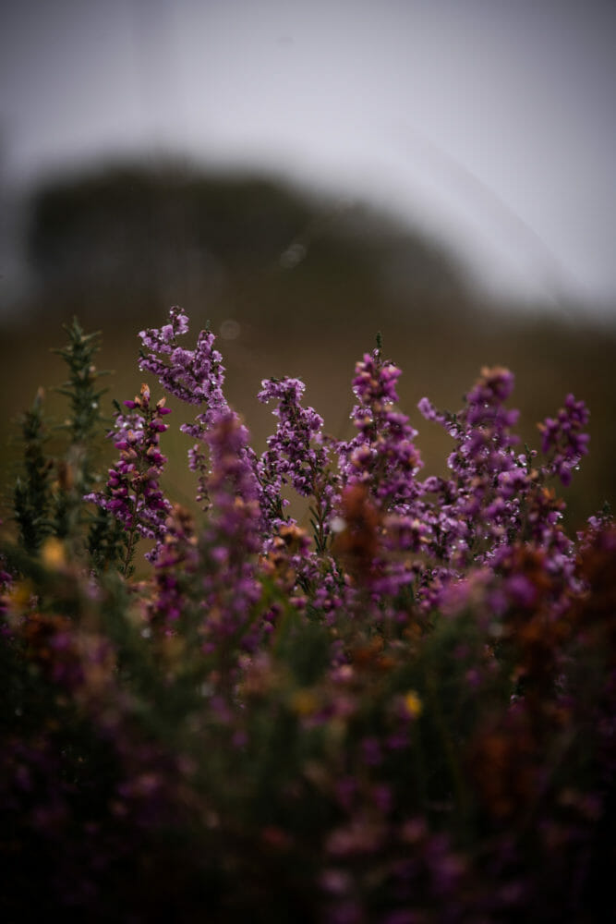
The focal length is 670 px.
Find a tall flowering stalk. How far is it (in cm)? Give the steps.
Location: (137, 475)
Opposite edges: (127, 573), (144, 384)
Size in pixels = sqrt((144 - 127)^2 + (573 - 384)^2) = 190 px
Actual size: about 8.1 cm
Depth = focal length * actual size / size in pixels = 670 * 8.1 / 190 = 28.6 cm
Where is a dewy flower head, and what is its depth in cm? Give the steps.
Location: (565, 439)
Opposite edges: (562, 483), (573, 395)
Size in pixels = sqrt((573 - 562)^2 + (483 - 395)^2) = 89 px
Actual size: about 2.9 cm
Depth = focal length * actual size / size in pixels = 670 * 2.9 / 89 = 21.8 cm
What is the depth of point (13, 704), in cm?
20.0
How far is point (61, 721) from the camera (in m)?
0.197
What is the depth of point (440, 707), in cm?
19.5
